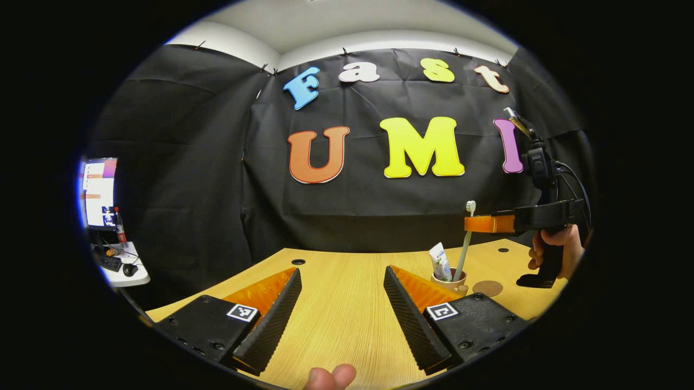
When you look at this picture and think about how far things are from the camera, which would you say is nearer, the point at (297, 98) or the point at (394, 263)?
The point at (394, 263).
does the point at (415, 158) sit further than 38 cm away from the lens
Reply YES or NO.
YES.
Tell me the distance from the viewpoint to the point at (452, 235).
63.2 cm.
